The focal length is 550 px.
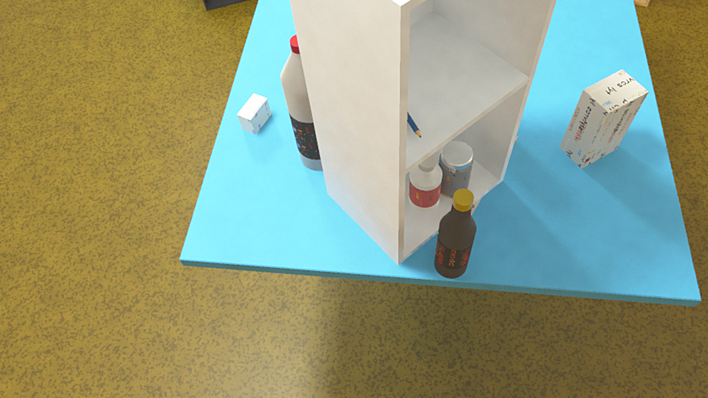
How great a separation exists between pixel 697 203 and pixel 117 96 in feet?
7.669

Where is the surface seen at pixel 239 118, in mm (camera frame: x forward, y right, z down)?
(1173, -243, -172)

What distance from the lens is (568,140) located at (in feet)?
3.587

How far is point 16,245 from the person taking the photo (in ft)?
6.678

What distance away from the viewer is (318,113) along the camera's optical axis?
34.48 inches

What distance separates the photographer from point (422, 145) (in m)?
0.787

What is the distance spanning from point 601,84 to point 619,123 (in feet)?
0.276

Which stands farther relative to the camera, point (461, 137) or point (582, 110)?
point (461, 137)

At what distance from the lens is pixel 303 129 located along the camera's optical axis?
3.367 feet

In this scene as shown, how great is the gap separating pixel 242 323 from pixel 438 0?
1279 mm

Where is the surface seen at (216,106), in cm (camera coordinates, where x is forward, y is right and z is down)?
(233.6, -58.1, -39.4)

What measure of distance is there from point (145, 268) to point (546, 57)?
1479 mm

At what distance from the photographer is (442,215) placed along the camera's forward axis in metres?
1.049

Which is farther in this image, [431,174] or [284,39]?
[284,39]

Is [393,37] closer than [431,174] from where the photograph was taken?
Yes

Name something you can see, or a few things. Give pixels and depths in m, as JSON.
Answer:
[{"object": "bottle", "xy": [456, 236], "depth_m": 0.869}, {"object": "box", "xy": [602, 118], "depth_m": 0.976}]

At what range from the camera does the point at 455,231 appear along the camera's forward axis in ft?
2.832

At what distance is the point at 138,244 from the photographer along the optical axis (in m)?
2.004
